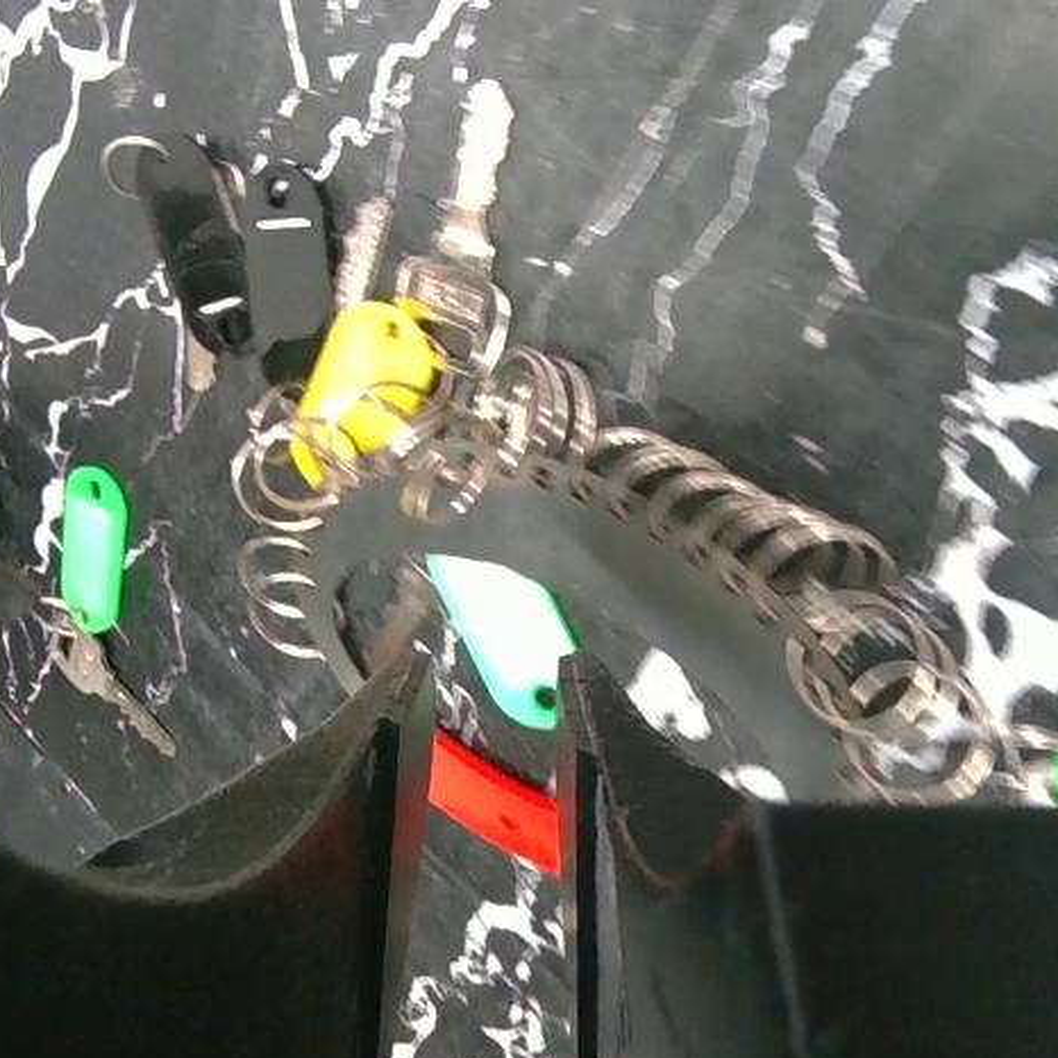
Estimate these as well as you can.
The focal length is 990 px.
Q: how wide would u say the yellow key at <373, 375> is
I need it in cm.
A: 2.2
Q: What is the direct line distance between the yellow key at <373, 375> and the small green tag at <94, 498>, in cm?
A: 11.1
